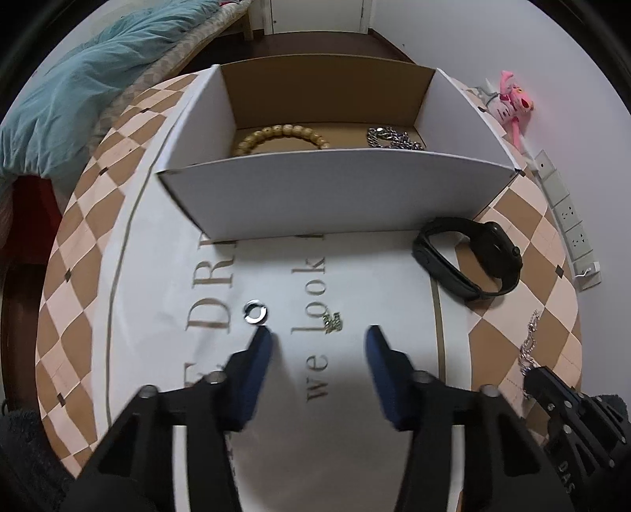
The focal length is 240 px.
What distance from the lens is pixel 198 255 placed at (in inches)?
5.68

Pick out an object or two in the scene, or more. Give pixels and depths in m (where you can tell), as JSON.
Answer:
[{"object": "silver ring", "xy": [254, 311]}, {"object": "silver chain", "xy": [392, 138]}, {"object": "wooden bead bracelet", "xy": [280, 132]}, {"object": "teal blanket", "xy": [71, 90]}, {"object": "small gold earring", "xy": [332, 321], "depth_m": 0.132}, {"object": "open white box", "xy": [335, 193], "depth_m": 0.111}]

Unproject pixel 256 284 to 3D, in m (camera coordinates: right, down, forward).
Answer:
(-0.036, 0.010, 0.138)

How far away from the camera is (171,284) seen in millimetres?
137

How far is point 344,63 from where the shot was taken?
5.23 inches

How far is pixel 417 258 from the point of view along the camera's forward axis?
14.4 centimetres

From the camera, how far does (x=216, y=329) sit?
5.06 inches

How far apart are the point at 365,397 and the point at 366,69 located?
227mm

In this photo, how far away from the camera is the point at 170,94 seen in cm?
22.8

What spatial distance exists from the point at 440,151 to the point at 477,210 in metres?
0.067

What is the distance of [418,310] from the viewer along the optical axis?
0.135 m

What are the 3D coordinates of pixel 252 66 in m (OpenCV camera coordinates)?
(-0.048, -0.150, 0.129)

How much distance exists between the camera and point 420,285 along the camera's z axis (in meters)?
0.140

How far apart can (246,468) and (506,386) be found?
0.177 meters

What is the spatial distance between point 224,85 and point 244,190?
118 mm

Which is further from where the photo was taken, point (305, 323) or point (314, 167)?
point (305, 323)

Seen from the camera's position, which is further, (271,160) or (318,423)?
(318,423)

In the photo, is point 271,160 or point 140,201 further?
point 140,201
